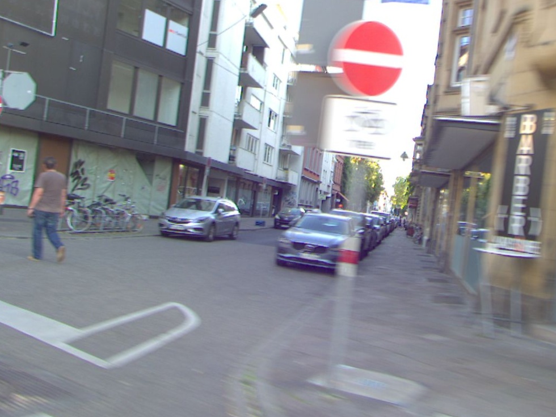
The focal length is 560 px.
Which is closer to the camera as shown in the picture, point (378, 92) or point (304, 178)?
point (378, 92)

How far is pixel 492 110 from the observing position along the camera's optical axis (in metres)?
9.03

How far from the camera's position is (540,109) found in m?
7.68

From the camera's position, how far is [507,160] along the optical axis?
812 cm

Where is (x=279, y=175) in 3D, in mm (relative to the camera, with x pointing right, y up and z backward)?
(289, 2927, -51699)

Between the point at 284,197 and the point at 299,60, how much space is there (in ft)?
163

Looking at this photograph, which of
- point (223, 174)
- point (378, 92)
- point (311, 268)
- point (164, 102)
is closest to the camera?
point (378, 92)

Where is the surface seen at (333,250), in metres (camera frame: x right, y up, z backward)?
(1.37, -0.97, -13.46)

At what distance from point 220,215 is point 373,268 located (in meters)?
6.18

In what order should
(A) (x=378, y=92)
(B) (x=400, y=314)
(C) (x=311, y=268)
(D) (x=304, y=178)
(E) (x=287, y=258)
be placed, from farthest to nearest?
(D) (x=304, y=178) → (C) (x=311, y=268) → (E) (x=287, y=258) → (B) (x=400, y=314) → (A) (x=378, y=92)

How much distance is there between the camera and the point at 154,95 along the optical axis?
27081 mm

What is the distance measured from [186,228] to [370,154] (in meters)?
14.4

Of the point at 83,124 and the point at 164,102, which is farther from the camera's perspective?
the point at 164,102

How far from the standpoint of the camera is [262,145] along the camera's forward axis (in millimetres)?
44175

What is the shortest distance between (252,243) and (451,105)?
8860mm

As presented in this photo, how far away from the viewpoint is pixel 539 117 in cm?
764

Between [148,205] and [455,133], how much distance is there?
1783 cm

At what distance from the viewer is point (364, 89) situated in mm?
4288

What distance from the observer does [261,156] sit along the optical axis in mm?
44215

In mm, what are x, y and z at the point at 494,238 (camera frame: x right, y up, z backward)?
(3314, -431, -8322)

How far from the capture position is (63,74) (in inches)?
833

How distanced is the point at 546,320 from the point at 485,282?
4.63 feet
